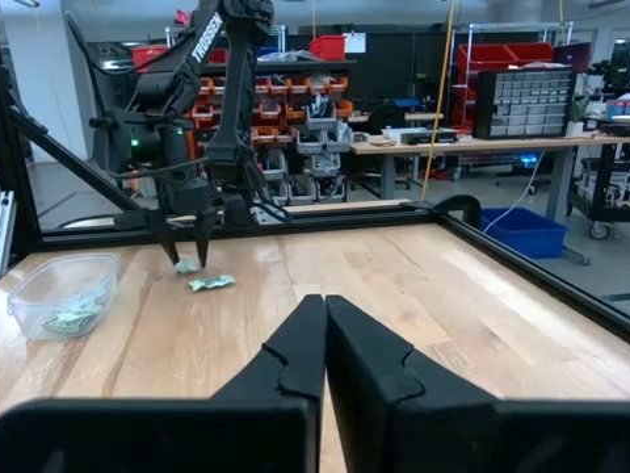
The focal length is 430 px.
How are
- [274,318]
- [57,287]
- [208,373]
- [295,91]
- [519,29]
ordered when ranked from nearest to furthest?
[208,373], [274,318], [57,287], [295,91], [519,29]

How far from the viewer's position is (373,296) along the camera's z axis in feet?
1.709

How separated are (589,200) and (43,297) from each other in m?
3.431

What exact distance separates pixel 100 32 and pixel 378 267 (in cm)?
477.8

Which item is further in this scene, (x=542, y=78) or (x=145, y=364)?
(x=542, y=78)

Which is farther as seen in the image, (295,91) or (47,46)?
(47,46)

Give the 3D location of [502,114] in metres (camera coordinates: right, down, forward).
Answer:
(1.018, -0.665, 2.415)

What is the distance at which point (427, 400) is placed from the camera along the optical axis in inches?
2.24

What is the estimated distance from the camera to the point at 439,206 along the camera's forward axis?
2.619 ft

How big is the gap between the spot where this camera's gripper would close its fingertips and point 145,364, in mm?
337

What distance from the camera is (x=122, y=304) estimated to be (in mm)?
498

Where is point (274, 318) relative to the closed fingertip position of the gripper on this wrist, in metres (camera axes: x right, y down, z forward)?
(-0.047, 0.072, 0.361)

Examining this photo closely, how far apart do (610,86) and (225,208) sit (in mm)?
3632

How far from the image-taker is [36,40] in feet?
13.791

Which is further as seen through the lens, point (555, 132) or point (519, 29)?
point (519, 29)

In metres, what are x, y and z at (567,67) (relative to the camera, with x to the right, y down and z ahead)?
(1.351, -0.907, 2.391)

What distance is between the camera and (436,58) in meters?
3.964

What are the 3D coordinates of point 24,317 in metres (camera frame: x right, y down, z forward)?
(-0.308, 0.086, 0.422)

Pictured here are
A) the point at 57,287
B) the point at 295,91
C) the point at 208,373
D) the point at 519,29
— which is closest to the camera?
the point at 208,373

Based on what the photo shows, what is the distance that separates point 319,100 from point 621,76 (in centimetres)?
258.3

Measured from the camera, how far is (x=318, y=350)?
0.073 meters

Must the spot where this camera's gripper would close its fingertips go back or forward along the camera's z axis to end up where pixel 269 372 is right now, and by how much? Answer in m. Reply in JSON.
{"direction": "back", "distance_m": 0.045}

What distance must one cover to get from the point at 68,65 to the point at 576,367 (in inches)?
206.61

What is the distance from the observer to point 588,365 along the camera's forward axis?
0.397 meters

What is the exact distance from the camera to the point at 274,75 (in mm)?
2108

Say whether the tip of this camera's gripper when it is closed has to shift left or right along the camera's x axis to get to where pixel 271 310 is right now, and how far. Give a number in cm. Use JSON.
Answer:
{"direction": "left", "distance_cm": 5.3}

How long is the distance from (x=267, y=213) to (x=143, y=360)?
16.29 inches
